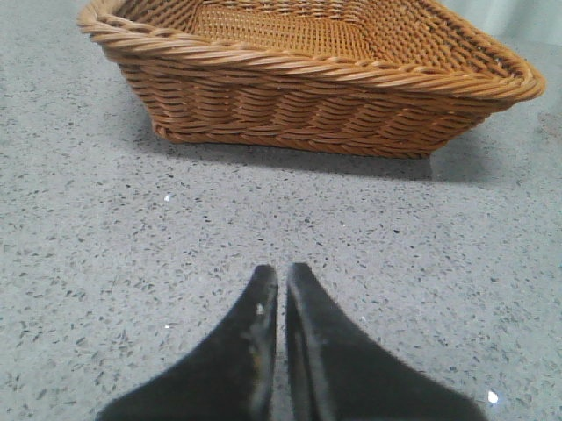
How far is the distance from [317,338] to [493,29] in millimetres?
686

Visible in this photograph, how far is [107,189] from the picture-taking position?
20.6 cm

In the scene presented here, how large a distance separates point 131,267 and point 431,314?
0.395ft

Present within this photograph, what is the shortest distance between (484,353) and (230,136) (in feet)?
0.531

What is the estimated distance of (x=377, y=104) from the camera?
0.222m

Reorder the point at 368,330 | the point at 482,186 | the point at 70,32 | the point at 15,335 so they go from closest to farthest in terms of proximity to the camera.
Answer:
the point at 15,335
the point at 368,330
the point at 482,186
the point at 70,32

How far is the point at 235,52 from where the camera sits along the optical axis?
191mm

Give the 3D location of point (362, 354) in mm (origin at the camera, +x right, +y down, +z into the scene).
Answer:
(13, 26, 70)

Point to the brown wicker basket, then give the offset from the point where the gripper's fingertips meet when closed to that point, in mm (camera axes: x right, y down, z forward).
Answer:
[308,79], offset (13, -86, 86)

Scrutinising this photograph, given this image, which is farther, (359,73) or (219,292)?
(359,73)

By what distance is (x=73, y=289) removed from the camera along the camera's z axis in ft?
0.520

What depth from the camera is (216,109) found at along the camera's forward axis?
0.740ft

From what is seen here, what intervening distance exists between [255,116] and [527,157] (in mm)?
198

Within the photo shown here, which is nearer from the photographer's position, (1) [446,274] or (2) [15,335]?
(2) [15,335]

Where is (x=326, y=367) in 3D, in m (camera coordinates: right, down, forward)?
(0.007, 0.026, 0.065)

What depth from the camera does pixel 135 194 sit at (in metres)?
0.207

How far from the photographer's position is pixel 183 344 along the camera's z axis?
0.148 meters

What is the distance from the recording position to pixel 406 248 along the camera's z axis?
0.204 metres
